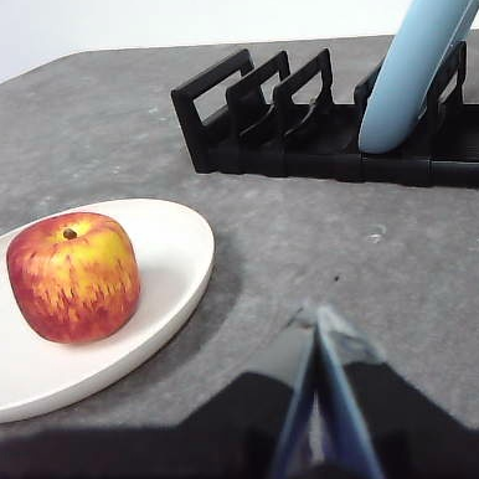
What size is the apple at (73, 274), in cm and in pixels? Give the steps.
Physical size ≈ 7.6 cm
Edge pixels: (58, 216), (91, 340)
Size in pixels = √((91 - 58)² + (340 - 216)²) = 128 px
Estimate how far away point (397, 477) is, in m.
0.063
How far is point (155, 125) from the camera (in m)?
0.646
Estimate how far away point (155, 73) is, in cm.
82.4
